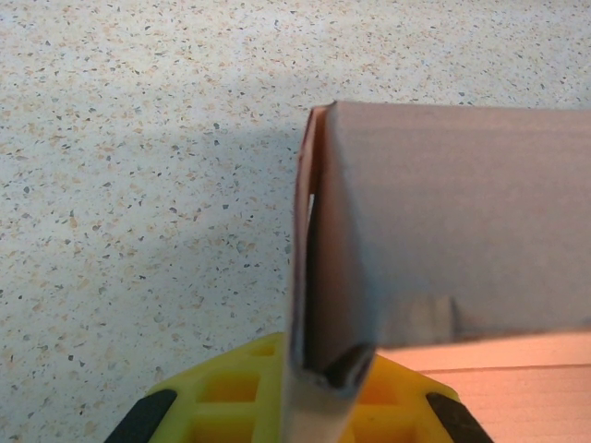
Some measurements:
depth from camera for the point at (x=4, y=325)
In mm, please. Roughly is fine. 146 millimeters.
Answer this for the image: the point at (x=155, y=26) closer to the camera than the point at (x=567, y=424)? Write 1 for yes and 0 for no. 0
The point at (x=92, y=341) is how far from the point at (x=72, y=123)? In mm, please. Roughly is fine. 118 millimeters.
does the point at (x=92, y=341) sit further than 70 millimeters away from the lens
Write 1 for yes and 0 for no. 1
